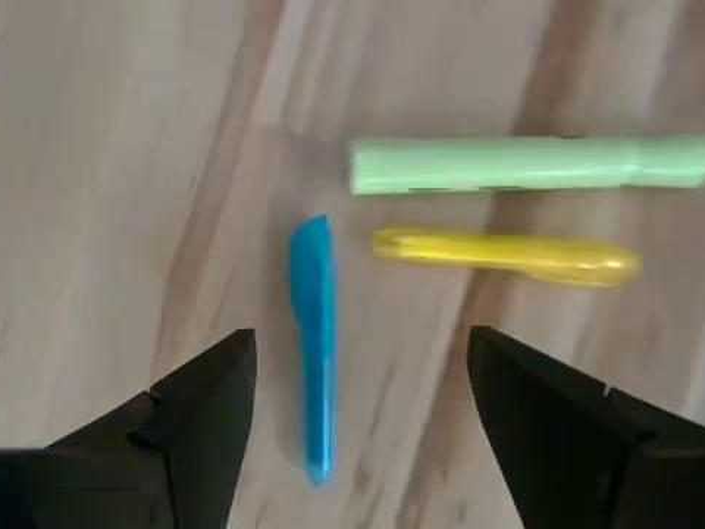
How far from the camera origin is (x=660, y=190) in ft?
0.577

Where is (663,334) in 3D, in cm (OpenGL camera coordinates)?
(11.1, -2.5, -17.6)

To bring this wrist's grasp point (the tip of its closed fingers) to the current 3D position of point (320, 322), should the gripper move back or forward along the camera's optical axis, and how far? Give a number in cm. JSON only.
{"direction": "forward", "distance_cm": 5.1}

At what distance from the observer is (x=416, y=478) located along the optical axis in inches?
6.63

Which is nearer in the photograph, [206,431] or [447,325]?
[206,431]

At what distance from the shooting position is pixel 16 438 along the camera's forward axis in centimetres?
15.6

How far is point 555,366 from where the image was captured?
0.282 ft

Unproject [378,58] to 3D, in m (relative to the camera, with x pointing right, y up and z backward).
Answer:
(0.009, 0.072, -0.167)

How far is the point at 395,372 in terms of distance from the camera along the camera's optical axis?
0.550 ft

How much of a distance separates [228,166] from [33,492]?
0.138m

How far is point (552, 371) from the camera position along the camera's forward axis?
0.273ft

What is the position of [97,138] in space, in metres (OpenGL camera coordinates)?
(-0.087, 0.043, -0.158)

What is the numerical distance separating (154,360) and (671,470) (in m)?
0.148

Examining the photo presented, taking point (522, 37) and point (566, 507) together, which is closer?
point (566, 507)

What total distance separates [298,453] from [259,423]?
0.017 meters

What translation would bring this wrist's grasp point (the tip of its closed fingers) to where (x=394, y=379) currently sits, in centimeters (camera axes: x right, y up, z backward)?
(1.0, -2.1, -5.8)

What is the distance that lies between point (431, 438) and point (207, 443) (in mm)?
114

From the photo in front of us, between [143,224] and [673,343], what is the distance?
7.55 inches

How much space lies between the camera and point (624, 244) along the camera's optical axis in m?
0.175

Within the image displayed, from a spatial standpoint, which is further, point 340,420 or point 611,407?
point 340,420

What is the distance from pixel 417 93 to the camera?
0.551 ft

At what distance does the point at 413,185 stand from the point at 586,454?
10.2 centimetres

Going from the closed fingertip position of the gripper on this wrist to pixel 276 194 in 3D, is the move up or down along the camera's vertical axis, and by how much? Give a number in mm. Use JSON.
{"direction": "up", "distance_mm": 43}

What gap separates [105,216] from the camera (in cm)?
15.8

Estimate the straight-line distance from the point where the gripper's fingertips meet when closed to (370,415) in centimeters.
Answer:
6.6
